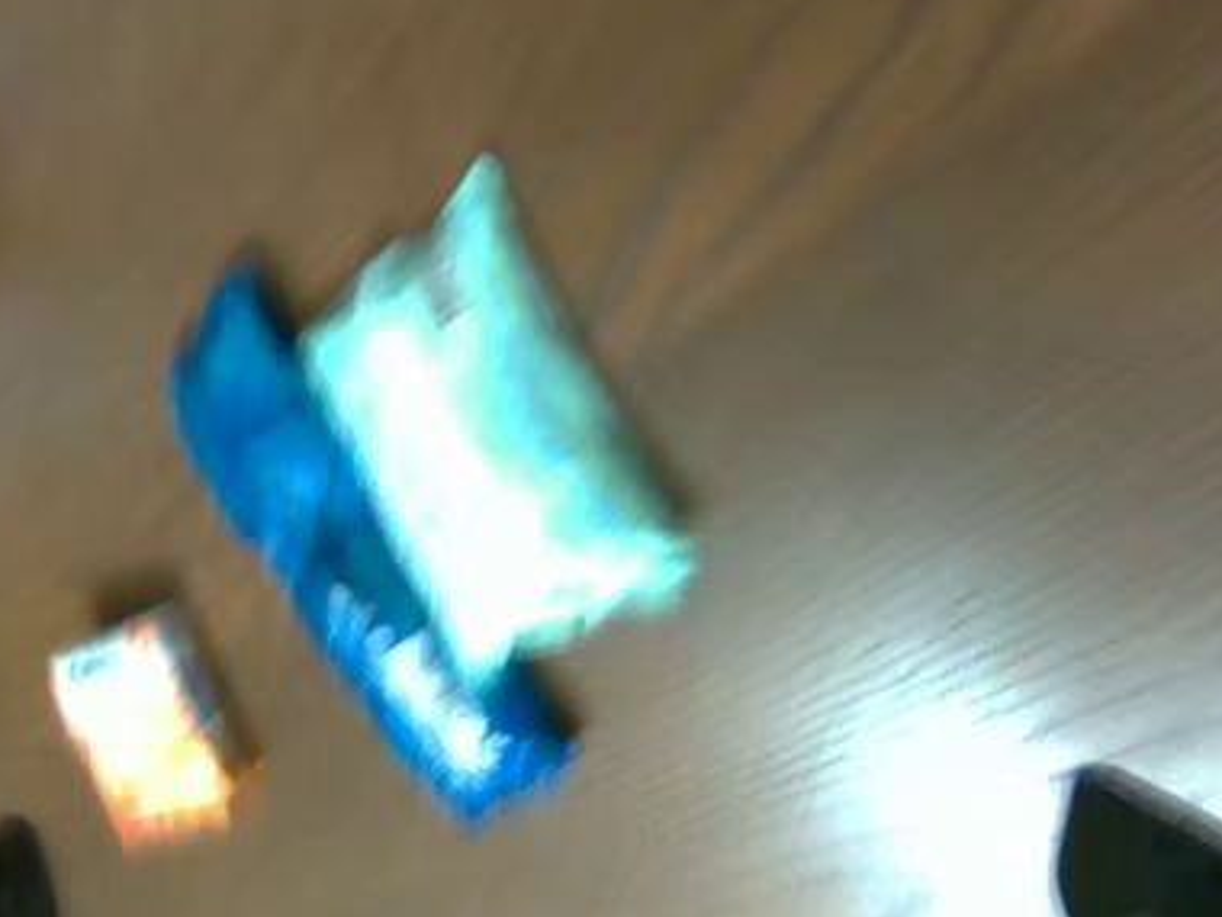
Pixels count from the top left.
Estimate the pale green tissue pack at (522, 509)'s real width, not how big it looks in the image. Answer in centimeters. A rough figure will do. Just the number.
7

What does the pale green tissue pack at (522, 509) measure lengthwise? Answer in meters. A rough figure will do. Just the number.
0.13

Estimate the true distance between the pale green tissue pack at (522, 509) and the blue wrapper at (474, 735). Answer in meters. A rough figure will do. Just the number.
0.08

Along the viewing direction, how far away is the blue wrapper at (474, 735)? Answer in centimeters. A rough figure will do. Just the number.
32

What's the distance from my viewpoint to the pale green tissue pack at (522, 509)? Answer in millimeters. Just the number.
291

